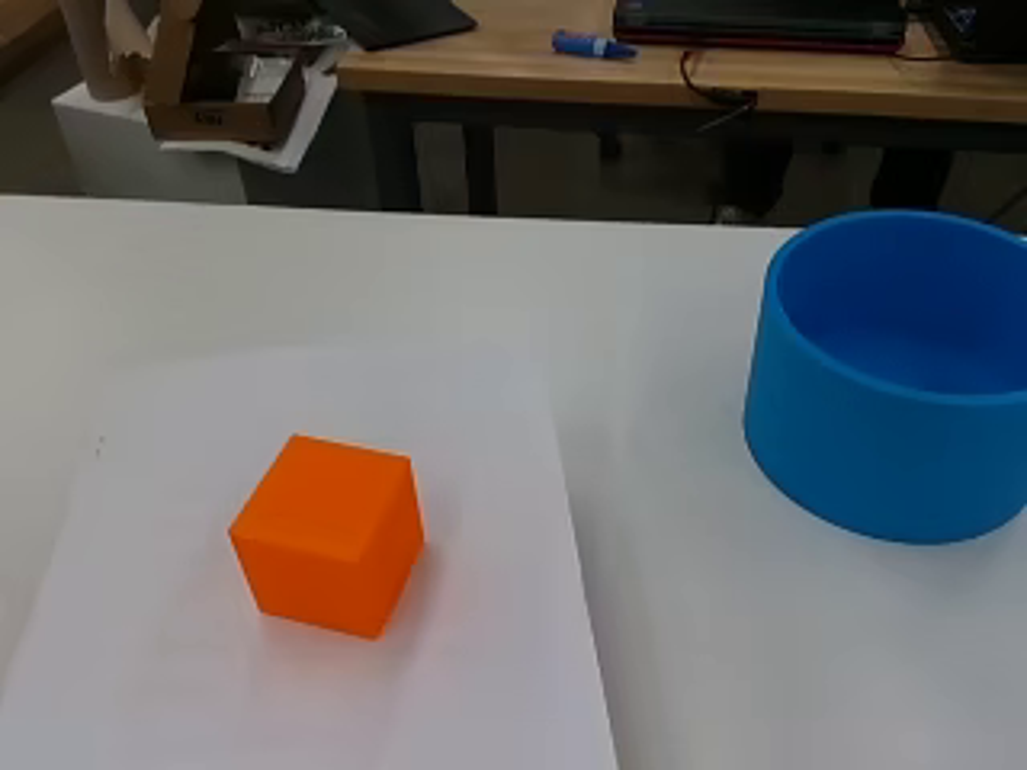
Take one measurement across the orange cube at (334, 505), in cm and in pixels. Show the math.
Actual span: about 6.9 cm
Edges: (306, 620), (350, 443)
Apparent span = sqrt((350 - 306)^2 + (620 - 443)^2) = 182 px
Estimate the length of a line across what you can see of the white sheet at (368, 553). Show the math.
Actual span: about 21.7 cm
Edges: (56, 553), (576, 553)
Apparent span = 576 - 56 = 520 px
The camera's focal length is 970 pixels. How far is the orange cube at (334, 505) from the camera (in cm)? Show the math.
Distance from the camera = focal length * actual span / apparent span = 970 * 6.9 / 182 = 36.8 cm
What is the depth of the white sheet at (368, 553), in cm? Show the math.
Distance from the camera = focal length * actual span / apparent span = 970 * 21.7 / 520 = 40.5 cm
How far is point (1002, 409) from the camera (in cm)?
44.6
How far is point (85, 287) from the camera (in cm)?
71.6
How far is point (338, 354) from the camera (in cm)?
50.1
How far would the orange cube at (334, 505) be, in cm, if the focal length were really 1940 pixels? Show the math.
Distance from the camera = focal length * actual span / apparent span = 1940 * 6.9 / 182 = 73.5 cm
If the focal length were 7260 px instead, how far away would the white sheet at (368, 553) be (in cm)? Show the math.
Distance from the camera = focal length * actual span / apparent span = 7260 * 21.7 / 520 = 303.0 cm
